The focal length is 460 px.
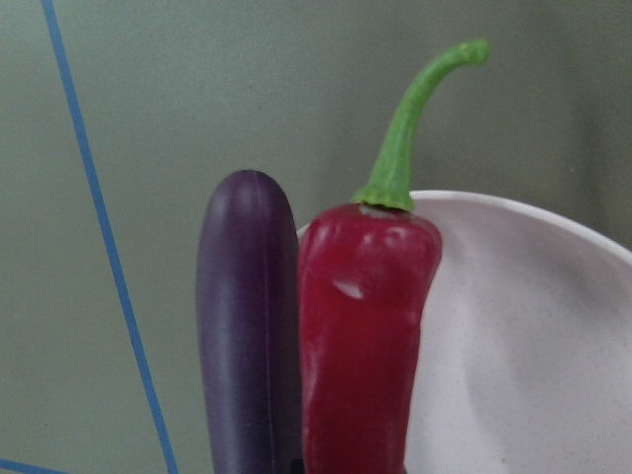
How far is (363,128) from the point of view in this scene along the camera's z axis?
19.4cm

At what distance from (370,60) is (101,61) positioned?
0.174 metres

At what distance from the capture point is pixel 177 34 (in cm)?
23.7

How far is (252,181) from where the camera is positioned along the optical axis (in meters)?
0.153

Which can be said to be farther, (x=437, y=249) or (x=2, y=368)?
(x=2, y=368)

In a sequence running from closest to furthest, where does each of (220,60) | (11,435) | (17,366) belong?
(220,60)
(17,366)
(11,435)

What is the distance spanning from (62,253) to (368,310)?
285 mm

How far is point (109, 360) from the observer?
0.324 meters

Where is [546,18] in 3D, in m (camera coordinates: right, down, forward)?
(0.078, -0.074, 0.154)

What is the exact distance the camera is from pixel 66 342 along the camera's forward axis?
348 mm

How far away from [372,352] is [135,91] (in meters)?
0.213

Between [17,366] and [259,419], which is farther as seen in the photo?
[17,366]

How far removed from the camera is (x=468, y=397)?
7.31 inches

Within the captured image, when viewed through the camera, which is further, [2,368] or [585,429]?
[2,368]

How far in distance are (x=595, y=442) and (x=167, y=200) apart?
9.12 inches

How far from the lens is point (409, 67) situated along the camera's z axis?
0.590ft

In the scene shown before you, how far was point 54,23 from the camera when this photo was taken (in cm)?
28.7

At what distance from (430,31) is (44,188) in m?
0.284

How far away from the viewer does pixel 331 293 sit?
0.125m

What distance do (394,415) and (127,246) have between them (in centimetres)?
21.7

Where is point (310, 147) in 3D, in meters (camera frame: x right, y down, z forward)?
(-0.003, -0.042, 0.209)

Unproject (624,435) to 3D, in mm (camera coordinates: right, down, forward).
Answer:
(107, 68, 158)

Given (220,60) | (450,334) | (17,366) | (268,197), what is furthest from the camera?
(17,366)
